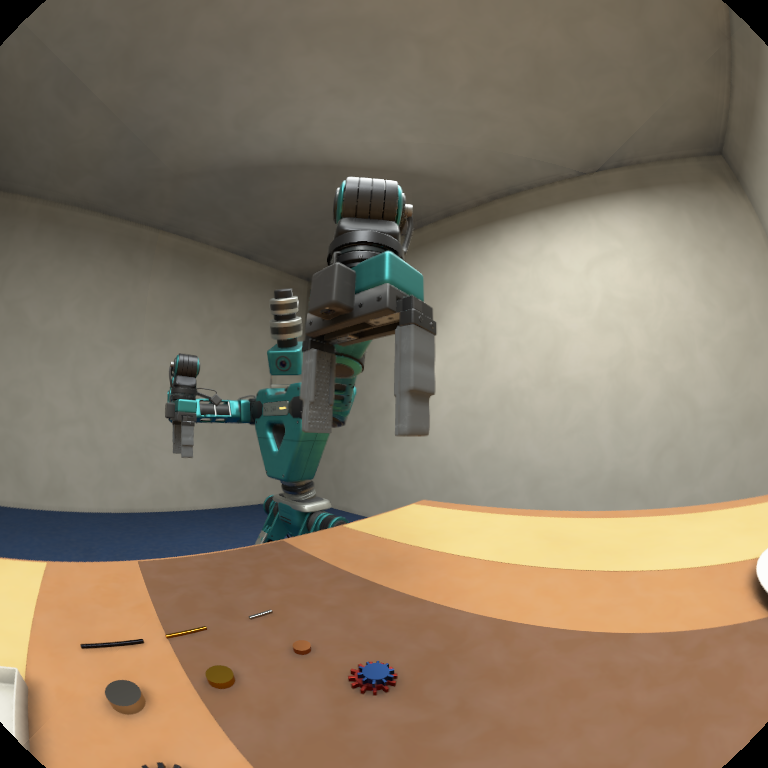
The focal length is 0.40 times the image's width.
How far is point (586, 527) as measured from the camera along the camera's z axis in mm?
560

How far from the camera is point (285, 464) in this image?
0.852 m

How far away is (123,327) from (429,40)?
373.1cm

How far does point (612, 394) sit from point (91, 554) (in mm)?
4000

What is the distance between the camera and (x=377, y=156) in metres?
2.173

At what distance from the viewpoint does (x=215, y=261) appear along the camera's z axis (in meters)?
3.365

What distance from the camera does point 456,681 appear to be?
0.620 ft

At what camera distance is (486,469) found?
2.485 meters

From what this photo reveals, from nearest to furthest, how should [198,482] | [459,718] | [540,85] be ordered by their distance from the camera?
[459,718]
[540,85]
[198,482]

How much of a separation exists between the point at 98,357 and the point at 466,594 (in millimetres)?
3638

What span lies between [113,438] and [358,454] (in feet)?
9.104

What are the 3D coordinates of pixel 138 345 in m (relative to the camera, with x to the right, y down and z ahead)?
(-2.668, -0.418, 2.592)

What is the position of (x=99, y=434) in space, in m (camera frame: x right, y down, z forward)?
(-2.900, 0.515, 2.165)

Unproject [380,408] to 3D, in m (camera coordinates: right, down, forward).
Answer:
(-0.038, 0.265, 3.327)

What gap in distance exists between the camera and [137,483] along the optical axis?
2.422 metres

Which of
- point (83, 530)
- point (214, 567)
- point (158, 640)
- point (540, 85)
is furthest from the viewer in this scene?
point (83, 530)

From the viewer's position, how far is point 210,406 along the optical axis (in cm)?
93.3

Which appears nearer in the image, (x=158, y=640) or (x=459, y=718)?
(x=459, y=718)

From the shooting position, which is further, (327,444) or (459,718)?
(327,444)

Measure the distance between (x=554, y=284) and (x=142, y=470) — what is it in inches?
173.30

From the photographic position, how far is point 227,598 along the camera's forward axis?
322 mm

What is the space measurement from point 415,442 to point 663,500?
2.319 metres

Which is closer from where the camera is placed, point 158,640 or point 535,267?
point 158,640
